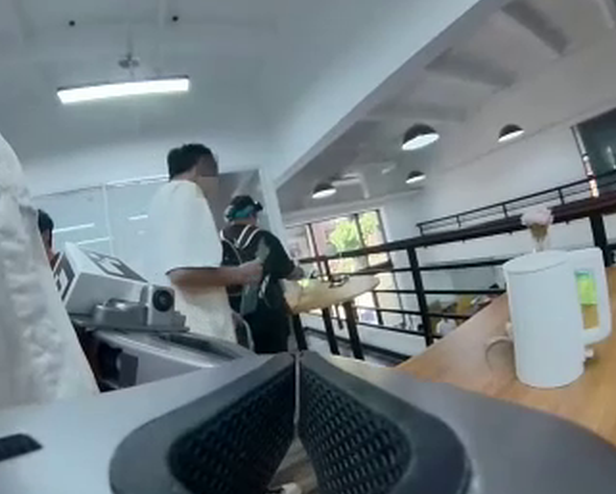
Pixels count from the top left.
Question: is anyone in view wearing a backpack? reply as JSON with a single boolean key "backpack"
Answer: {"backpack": true}

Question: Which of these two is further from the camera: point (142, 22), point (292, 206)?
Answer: point (292, 206)

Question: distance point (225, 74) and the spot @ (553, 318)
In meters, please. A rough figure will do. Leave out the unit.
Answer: 4.2

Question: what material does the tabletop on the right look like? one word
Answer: wood

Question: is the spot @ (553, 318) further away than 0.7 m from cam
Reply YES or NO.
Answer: NO.

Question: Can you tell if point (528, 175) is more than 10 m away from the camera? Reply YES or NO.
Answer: NO.

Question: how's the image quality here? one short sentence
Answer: The image is a bit soft and blurry, though the main shapes are still readable.

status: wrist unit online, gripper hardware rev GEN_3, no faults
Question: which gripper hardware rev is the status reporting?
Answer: GEN_3

